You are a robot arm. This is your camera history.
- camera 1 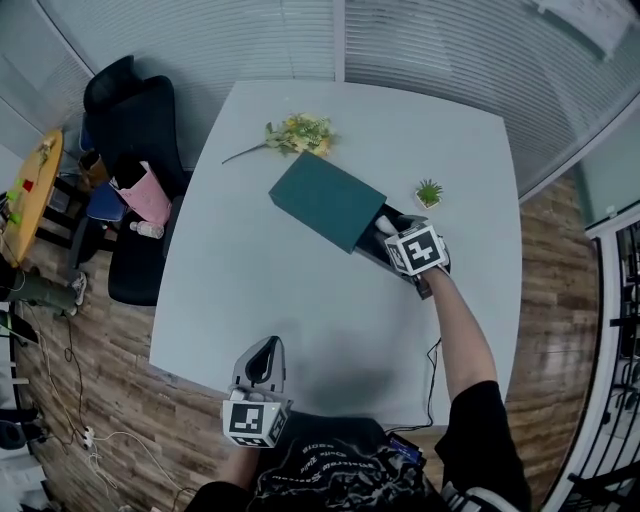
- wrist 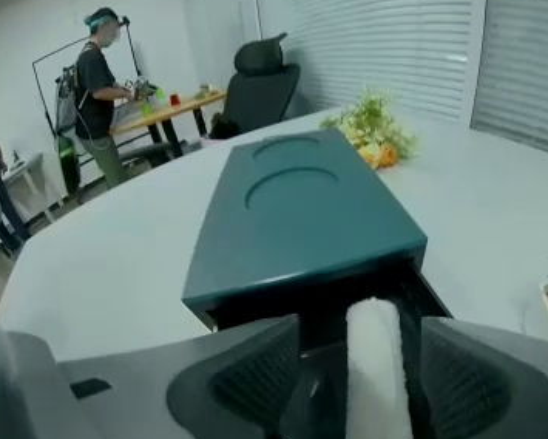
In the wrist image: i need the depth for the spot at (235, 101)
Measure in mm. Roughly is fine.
I'd estimate 1119 mm.
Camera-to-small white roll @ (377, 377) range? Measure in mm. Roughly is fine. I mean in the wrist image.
The camera is 97 mm from the small white roll @ (377, 377).
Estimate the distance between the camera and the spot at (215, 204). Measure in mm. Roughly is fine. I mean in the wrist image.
Somewhere near 214 mm.
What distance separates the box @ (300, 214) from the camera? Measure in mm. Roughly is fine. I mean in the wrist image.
The camera is 172 mm from the box @ (300, 214).
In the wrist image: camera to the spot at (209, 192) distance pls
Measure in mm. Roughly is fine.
Looks like 399 mm.
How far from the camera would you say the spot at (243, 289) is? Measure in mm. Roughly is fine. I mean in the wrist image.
I'd say 134 mm.
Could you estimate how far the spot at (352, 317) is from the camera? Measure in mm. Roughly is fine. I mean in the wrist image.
Roughly 131 mm from the viewpoint.
